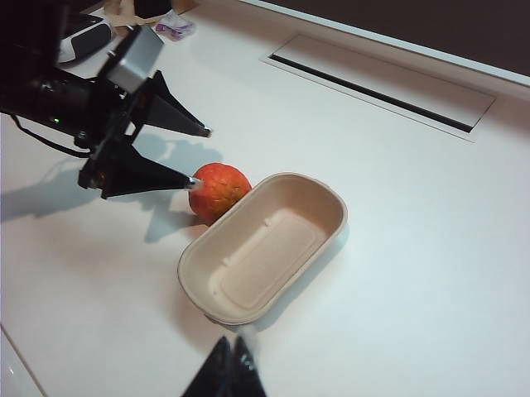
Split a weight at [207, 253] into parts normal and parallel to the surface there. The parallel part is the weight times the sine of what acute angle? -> 75°
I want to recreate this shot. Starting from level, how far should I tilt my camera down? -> 50°
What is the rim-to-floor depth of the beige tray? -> 2 in
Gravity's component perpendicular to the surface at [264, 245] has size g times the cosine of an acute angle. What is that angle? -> 1°
